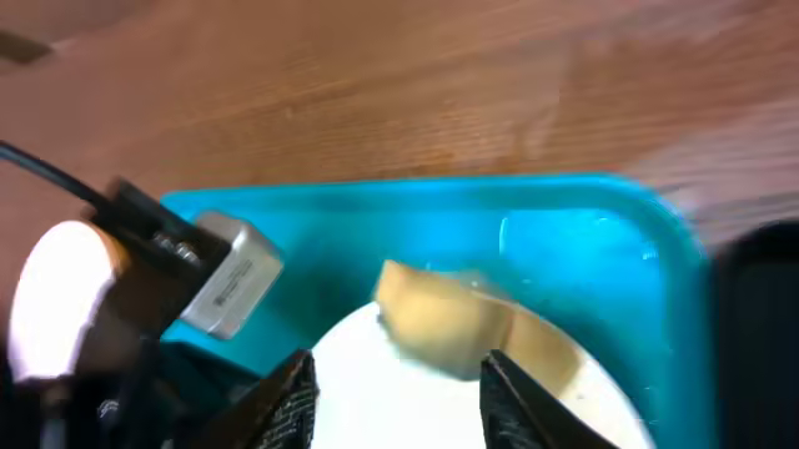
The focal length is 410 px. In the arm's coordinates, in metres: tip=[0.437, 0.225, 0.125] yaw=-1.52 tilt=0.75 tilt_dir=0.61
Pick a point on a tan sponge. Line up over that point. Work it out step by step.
Tan sponge: pixel (437, 327)
Where the gripper would land: (488, 340)
Offset right in the picture ≈ -0.022 m
Offset up in the picture ≈ 0.005 m
Picture right, in the arm's axes = (cos(yaw), sin(yaw)) = (cos(-1.52), sin(-1.52)) = (0.051, -0.999)
Picture up, in the arm's axes = (-sin(yaw), cos(yaw)) = (0.999, 0.051)
Move = offset right × picture right + offset up × picture up = -0.022 × (0.051, -0.999) + 0.005 × (0.999, 0.051) = (0.004, 0.022) m
New position = tip + move = (0.437, 0.225) + (0.004, 0.022) = (0.441, 0.247) m
Distance to move = √(0.004² + 0.022²) = 0.022 m
Already lined up (within 0.02 m)? 0.022 ≥ 0.02, so no
